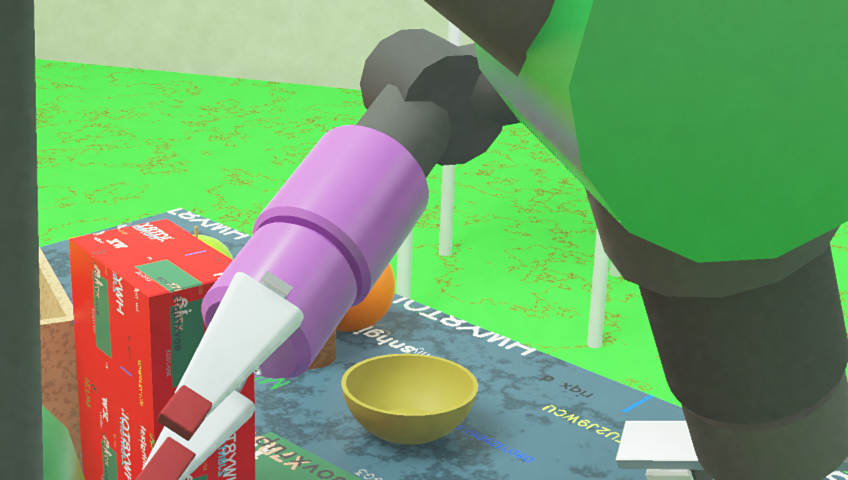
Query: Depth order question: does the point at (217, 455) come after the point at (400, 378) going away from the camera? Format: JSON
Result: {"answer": false}
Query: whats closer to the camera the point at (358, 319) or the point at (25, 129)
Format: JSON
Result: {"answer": "point at (25, 129)"}
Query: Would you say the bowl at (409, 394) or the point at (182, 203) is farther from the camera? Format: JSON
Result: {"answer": "point at (182, 203)"}
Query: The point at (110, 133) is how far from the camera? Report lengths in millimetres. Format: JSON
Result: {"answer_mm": 3840}
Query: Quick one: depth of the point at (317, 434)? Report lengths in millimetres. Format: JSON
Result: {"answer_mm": 929}
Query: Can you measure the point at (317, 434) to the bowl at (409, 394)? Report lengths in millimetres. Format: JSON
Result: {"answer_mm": 75}
